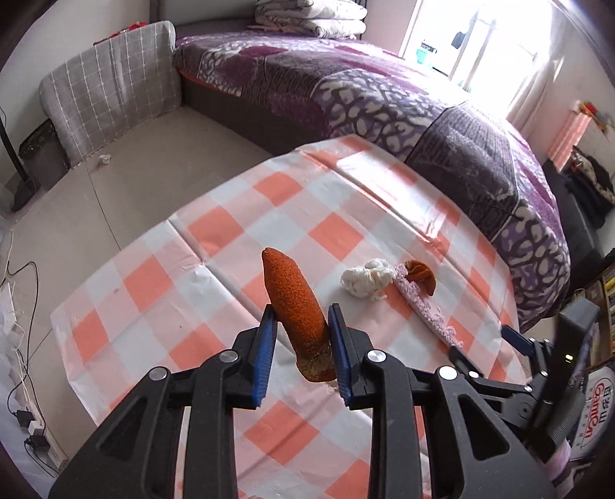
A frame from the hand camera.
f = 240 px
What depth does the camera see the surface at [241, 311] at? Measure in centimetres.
Roughly 24.4 centimetres.
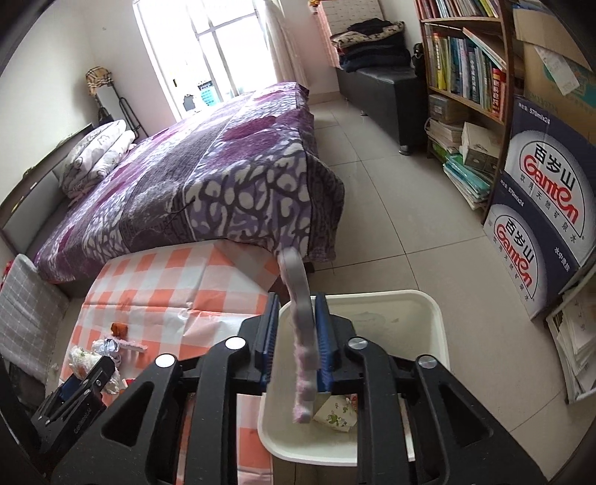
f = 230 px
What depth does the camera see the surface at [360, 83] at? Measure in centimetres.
Roughly 117.2 centimetres.
